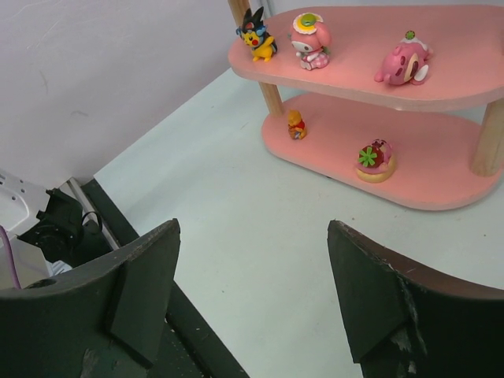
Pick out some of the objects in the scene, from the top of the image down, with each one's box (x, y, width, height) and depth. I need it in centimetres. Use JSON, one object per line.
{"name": "pink two-tier shelf", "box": [228, 6, 276, 204], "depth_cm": 44.7}
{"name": "yellow Pikachu figurine", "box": [236, 6, 41, 55], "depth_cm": 38.7}
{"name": "pink bear figurine", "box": [289, 13, 43, 57], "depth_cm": 33.5}
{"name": "pink bear figurine", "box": [374, 31, 59, 54], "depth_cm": 28.0}
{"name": "pink tart figurine", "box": [356, 139, 40, 44], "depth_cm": 40.7}

